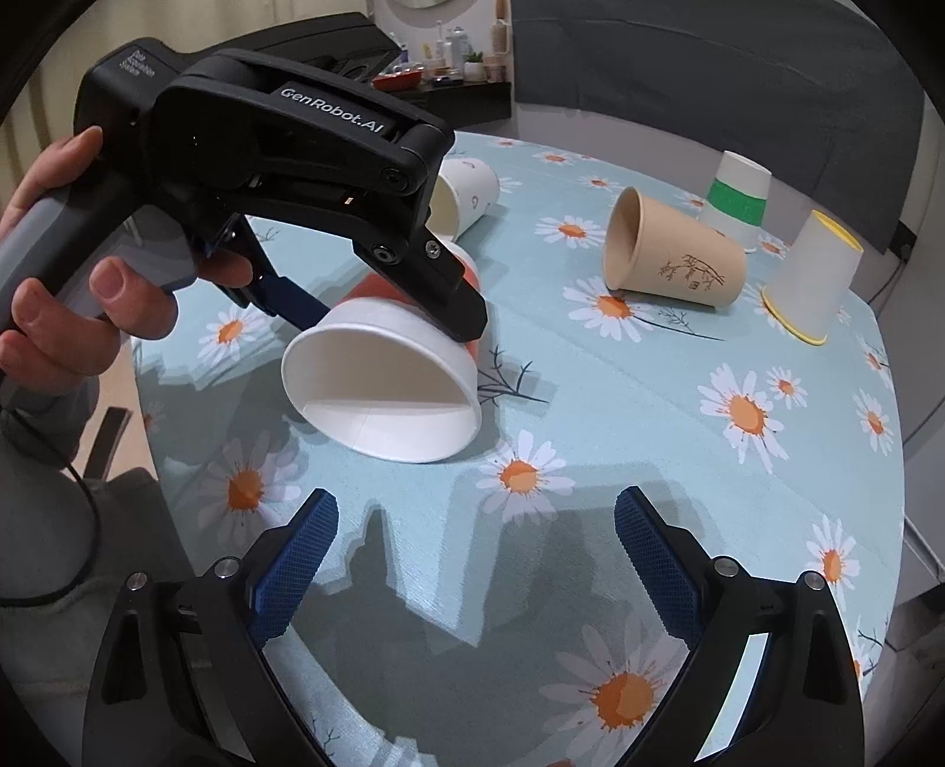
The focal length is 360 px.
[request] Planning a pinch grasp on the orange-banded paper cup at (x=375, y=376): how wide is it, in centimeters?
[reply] 6.8 cm
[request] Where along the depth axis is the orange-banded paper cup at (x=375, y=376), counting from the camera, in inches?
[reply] 5.0 in
